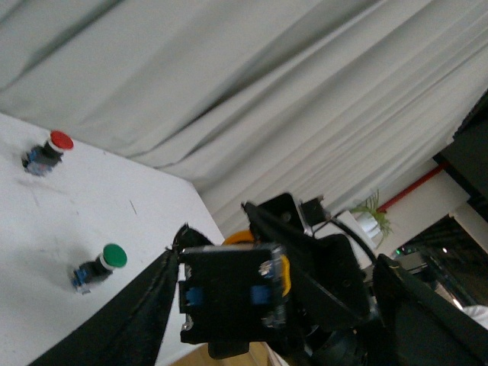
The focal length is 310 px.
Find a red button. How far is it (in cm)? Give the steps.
Position in the image: (48, 151)
Edge pixels: (26, 172), (68, 136)
Span in pixels = √((68 − 26)² + (172 − 136)²) = 55 px
Physical span ≈ 8.4 cm
Distance from the camera = focal length × physical span ÷ span in pixels = 310 × 8.4 ÷ 55 = 47.3 cm
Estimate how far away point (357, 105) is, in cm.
104.1
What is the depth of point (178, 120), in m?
0.705
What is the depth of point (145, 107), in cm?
62.5
